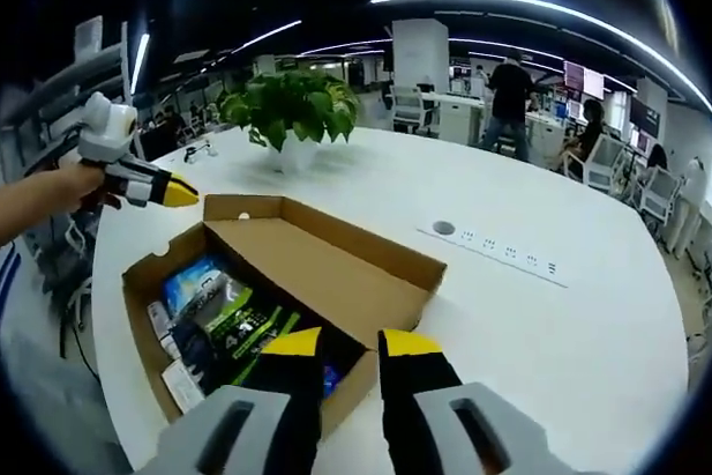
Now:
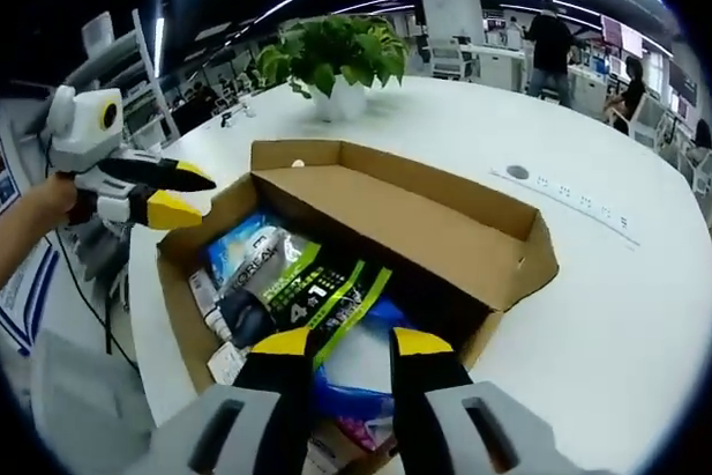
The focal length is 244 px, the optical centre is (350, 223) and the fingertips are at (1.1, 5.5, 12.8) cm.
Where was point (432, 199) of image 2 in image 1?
[350, 253]
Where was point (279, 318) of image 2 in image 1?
[217, 345]
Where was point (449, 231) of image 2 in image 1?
[355, 284]
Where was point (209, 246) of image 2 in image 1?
[166, 282]
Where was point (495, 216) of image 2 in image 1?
[404, 269]
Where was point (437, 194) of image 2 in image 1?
[355, 249]
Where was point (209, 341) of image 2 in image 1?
[163, 358]
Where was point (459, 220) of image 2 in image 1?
[371, 272]
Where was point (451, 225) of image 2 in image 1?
[360, 277]
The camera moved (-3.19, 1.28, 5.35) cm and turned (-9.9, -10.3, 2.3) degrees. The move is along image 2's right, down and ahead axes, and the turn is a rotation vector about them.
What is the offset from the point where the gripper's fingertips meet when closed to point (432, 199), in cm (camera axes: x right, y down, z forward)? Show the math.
Same point in image 1: (350, 253)
Lens distortion: too large to triangulate
Depth ≈ 28.2 cm
Right of the camera ≈ 9.9 cm
Down from the camera ≈ -2.9 cm
Offset = (right, down, depth) - fingertips = (9.9, -2.9, 28.2) - (1.1, 5.5, 12.8) = (8.8, -8.4, 15.4) cm
Would closing now pinch that exact spot? no
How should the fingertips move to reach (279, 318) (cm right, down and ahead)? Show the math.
Same point in image 1: (217, 345)
Lens distortion: too large to triangulate
Depth ≈ 16.8 cm
Right of the camera ≈ -5.3 cm
Down from the camera ≈ 7.1 cm
Offset = (right, down, depth) - fingertips = (-5.3, 7.1, 16.8) - (1.1, 5.5, 12.8) = (-6.4, 1.6, 4.0) cm
Would closing now pinch that exact spot? no
